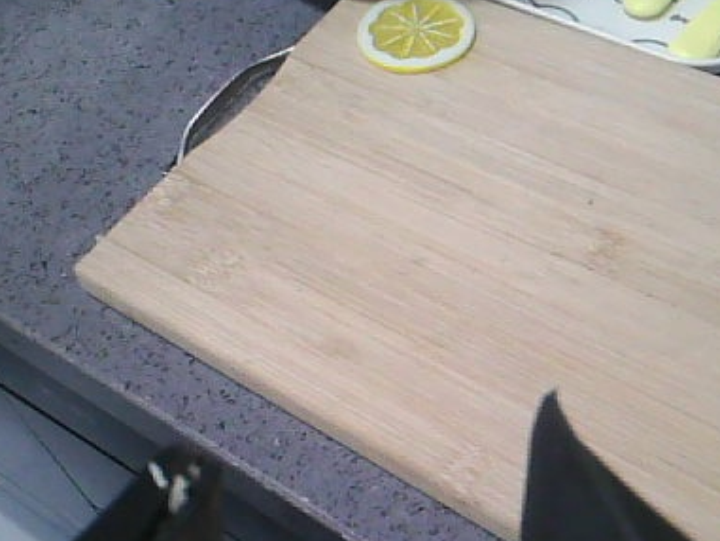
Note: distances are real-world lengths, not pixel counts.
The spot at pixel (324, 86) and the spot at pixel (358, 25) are 0.045 metres apart.
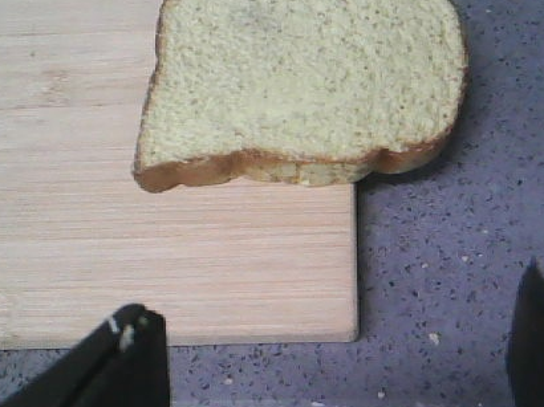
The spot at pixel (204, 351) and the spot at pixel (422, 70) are 0.149 metres apart.
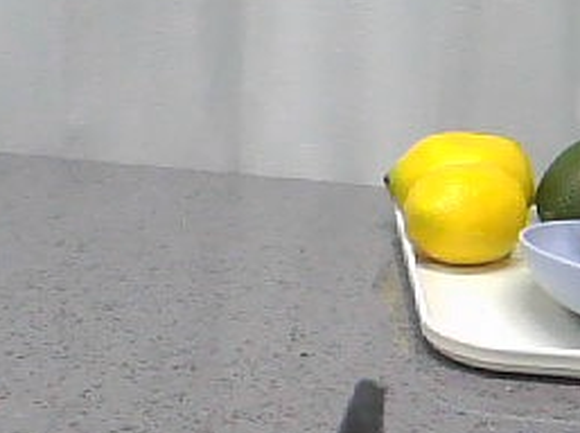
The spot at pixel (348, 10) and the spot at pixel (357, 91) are 0.056 metres apart.
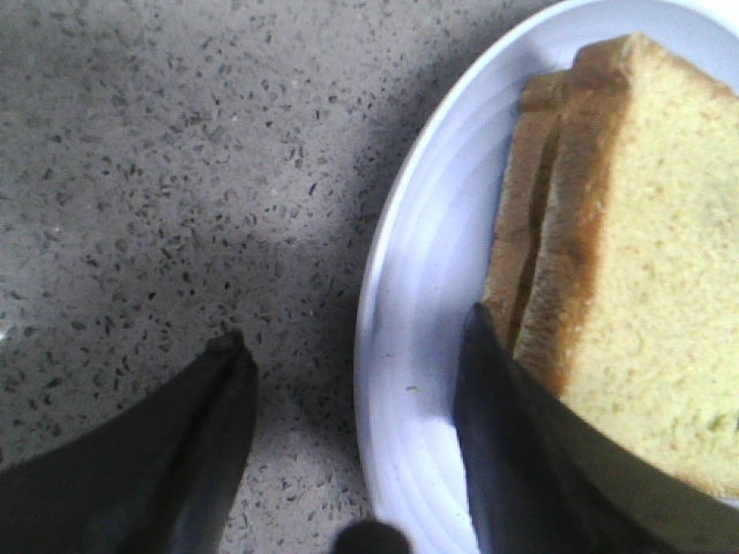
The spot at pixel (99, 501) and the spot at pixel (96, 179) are 0.100 metres apart.
